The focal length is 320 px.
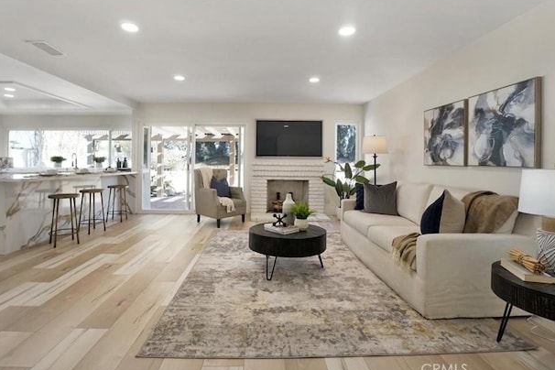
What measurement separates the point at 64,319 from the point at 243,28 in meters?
2.88

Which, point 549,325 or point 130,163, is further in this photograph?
point 130,163

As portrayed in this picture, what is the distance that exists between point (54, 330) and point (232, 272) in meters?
1.55

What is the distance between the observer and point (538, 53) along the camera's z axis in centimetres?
259

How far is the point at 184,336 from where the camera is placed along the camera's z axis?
2075 mm

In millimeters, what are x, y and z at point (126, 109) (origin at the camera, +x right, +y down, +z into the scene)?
(-3321, -1665, 7065)

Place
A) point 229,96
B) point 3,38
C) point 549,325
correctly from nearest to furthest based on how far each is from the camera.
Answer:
point 549,325
point 3,38
point 229,96

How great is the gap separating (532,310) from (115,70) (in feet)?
16.9

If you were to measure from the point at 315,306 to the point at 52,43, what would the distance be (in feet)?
12.8

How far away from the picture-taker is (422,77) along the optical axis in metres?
4.49

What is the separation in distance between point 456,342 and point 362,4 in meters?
2.58

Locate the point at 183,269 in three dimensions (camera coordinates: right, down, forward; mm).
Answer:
(-991, 893, 3404)

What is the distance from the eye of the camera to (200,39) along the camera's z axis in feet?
11.3

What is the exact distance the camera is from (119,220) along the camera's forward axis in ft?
20.7

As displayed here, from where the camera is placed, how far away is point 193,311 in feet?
7.94

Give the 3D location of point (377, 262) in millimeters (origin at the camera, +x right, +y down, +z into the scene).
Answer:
(993, 767, 3213)

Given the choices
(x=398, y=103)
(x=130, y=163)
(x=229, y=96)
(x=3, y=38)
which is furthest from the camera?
(x=130, y=163)

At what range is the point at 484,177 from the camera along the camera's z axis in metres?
3.23

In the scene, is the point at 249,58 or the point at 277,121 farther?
the point at 277,121

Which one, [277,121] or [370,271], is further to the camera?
[277,121]

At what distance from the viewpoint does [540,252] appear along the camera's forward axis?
200 cm

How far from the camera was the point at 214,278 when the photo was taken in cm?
312

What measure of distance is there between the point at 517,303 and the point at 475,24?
252 cm
